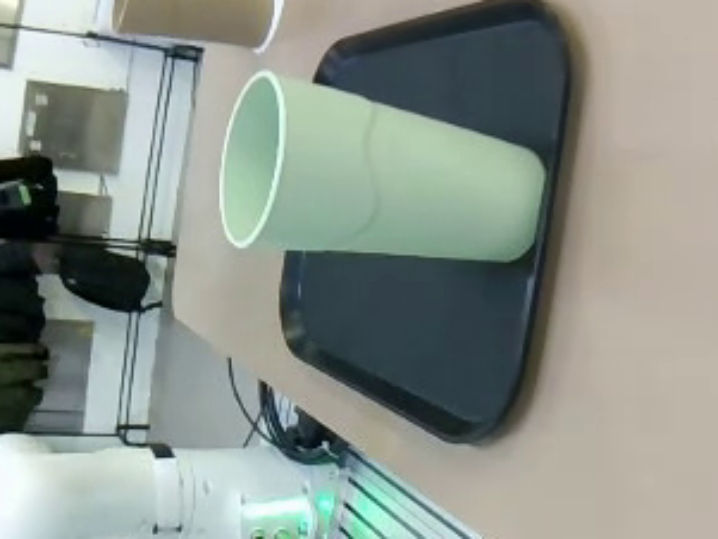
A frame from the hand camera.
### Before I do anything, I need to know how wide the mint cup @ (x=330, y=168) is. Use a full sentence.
The mint cup @ (x=330, y=168) is approximately 0.071 meters in width.

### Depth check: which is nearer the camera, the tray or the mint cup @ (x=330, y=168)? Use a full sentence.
Of the tray and the mint cup @ (x=330, y=168), the lower depth value goes to the mint cup.

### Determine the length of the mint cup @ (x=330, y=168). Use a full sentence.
Physically, the mint cup @ (x=330, y=168) is about 0.172 meters in length.

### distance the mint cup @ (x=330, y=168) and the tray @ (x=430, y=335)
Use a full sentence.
As the crow flies, the mint cup @ (x=330, y=168) to the tray @ (x=430, y=335) is 0.195 meters.

